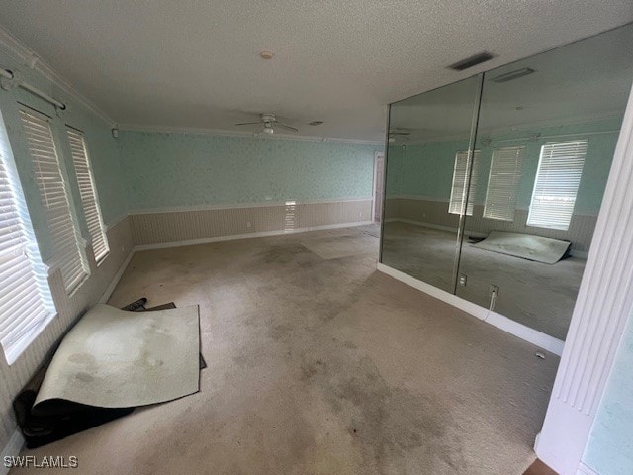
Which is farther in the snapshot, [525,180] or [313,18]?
[525,180]

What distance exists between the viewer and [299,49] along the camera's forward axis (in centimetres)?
183

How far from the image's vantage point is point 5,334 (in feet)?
4.61

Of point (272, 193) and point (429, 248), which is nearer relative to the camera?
point (429, 248)

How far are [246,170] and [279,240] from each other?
5.59 feet

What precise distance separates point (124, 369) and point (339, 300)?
2051mm

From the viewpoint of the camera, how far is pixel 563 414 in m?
1.21

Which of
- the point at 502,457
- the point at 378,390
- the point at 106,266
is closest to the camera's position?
the point at 502,457

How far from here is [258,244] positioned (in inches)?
209

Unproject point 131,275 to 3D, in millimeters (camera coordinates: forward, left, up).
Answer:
(3695, 2749, -564)

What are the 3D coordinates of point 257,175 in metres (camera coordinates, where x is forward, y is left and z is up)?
(5.63, 1.33, 1.40)

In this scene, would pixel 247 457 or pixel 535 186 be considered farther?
pixel 535 186

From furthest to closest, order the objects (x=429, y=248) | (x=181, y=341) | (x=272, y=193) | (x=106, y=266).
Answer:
1. (x=272, y=193)
2. (x=429, y=248)
3. (x=106, y=266)
4. (x=181, y=341)

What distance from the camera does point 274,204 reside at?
5984mm

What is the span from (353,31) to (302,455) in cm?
251

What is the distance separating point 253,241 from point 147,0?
4468 mm

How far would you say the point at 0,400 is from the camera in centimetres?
126

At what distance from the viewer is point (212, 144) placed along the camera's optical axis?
5055 millimetres

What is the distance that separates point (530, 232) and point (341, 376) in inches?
146

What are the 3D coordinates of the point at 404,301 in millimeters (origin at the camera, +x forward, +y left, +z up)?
(2963, -1040, -758)

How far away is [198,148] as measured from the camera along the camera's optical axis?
4957 mm

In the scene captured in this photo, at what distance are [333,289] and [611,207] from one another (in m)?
2.59

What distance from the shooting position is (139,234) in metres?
4.81
